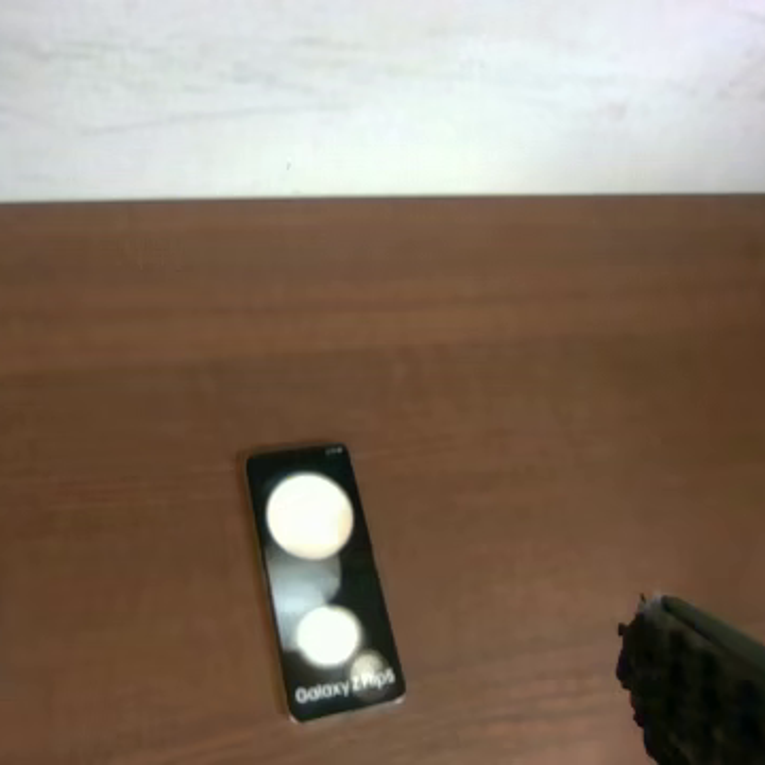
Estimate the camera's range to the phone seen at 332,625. 41.4 cm
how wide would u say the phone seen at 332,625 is 6.8 cm
